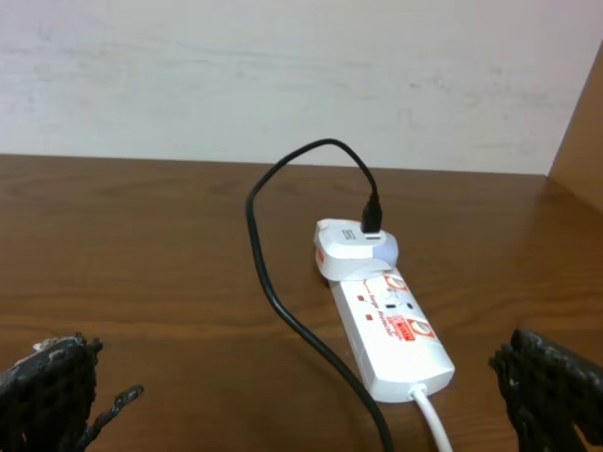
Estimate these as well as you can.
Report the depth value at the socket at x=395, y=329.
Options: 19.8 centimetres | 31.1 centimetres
31.1 centimetres
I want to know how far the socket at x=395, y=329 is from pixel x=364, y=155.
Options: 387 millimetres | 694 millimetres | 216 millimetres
387 millimetres
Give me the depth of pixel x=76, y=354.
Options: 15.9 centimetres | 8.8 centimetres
8.8 centimetres
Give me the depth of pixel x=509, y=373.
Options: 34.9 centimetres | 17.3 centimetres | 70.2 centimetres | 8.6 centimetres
8.6 centimetres
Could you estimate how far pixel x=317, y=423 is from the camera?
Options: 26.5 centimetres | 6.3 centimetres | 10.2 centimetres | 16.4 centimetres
26.5 centimetres
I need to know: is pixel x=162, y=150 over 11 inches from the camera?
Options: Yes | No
Yes
